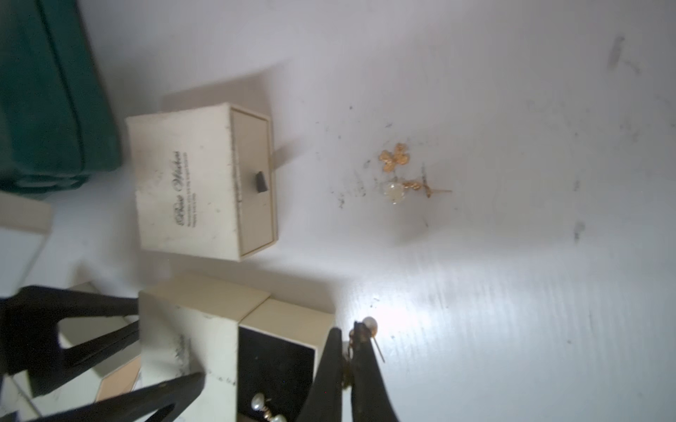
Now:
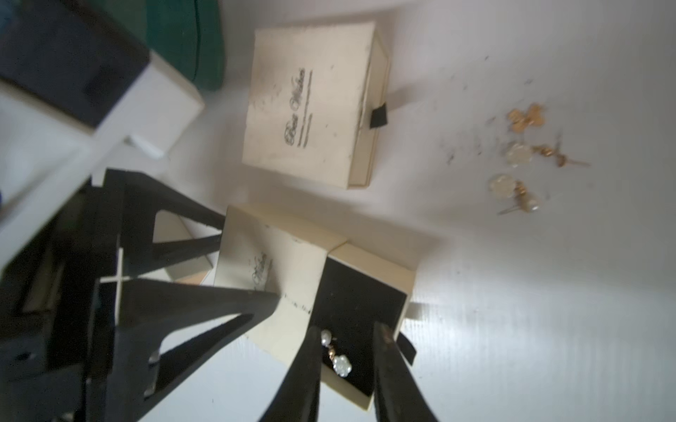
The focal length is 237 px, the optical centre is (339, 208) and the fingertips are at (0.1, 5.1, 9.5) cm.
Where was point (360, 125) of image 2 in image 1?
[239, 198]
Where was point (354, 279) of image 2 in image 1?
[270, 341]
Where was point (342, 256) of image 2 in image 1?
[252, 323]
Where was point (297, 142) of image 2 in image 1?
[187, 222]
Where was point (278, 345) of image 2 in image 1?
[212, 421]
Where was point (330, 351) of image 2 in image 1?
[266, 413]
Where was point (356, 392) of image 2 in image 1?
out of view
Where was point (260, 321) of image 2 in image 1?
[187, 405]
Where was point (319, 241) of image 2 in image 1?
[231, 311]
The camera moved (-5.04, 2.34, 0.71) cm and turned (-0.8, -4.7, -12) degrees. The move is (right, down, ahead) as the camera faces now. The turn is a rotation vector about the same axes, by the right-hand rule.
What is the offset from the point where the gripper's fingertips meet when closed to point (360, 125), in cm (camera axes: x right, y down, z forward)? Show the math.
Match in image 1: (239, 198)
Lens distortion: small
Corrected for the turn = (239, 198) rotated by (0.8, 4.7, 12) degrees = (265, 177)
Parallax in x = 265 - 360 = -95 px
Pixels from centre = 265 - 339 = -74 px
Depth = (focal length × move right - pixels from centre × move ahead) / parallax = (237 × (-5.04) - (-74) × 0.71) / (-95) = (-1194.48 - (-52.54)) / (-95) = -1141.94 / (-95) = 12.0 cm
Right of the camera ≈ 1.0 cm
Down from the camera ≈ -3.9 cm
Offset = (right, down, depth) - fingertips = (1.0, -3.9, 12.0) - (0.1, 5.1, 9.5) = (0.9, -9.0, 2.5) cm
Would the fingertips close on that exact spot? no
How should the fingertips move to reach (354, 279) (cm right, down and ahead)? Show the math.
Match in image 1: (270, 341)
Lens distortion: small
Corrected for the turn = (270, 341) rotated by (0.8, 4.7, 12) degrees = (266, 319)
Parallax in x = 266 - 354 = -88 px
Pixels from centre = 266 - 339 = -73 px
Depth = (focal length × move right - pixels from centre × move ahead) / parallax = (237 × (-5.04) - (-73) × 0.71) / (-88) = (-1194.48 - (-51.83)) / (-88) = -1142.65 / (-88) = 13.0 cm
Right of the camera ≈ 0.8 cm
Down from the camera ≈ 3.6 cm
Offset = (right, down, depth) - fingertips = (0.8, 3.6, 13.0) - (0.1, 5.1, 9.5) = (0.7, -1.5, 3.5) cm
Would the fingertips close on that exact spot? no
